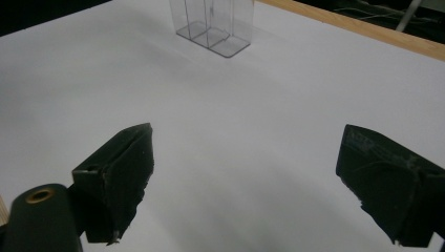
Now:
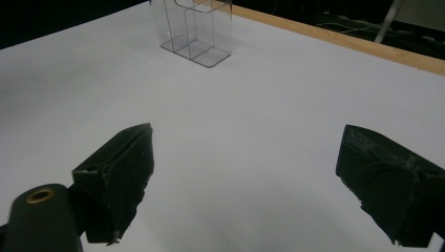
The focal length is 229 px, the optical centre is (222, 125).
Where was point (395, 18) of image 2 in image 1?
[421, 4]
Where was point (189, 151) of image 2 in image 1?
[207, 148]
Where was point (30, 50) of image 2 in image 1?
[42, 34]
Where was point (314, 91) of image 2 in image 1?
[339, 87]
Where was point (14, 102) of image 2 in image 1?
[27, 89]
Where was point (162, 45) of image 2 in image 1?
[177, 32]
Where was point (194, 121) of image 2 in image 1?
[212, 115]
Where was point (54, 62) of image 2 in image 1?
[66, 47]
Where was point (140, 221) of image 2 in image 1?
[157, 221]
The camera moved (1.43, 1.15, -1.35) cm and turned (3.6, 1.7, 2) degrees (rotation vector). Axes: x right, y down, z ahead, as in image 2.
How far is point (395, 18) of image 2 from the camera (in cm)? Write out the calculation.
Same point in image 1: (421, 4)
Lens distortion: small
With the camera's turn undone = (421, 4) rotated by (-3.6, -1.7, -2) degrees = (400, 18)
Shift in x = 400 - 395 = 5 px, too small to triangulate
Estimated depth ≈ 136.2 cm
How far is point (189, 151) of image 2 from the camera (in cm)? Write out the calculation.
Same point in image 1: (207, 148)
Lens distortion: small
With the camera's turn undone = (207, 148) rotated by (-3.6, -1.7, -2) degrees = (201, 163)
Shift in x = 201 - 189 = 12 px
Pixels from centre = 201 - 222 = -21 px
Depth = (focal length × move right - pixels from centre × move ahead) / shift = (229 × 1.43 - (-21) × (-1.35)) / 12 = (327.47 - 28.35) / 12 = 299.12 / 12 = 24.9 cm
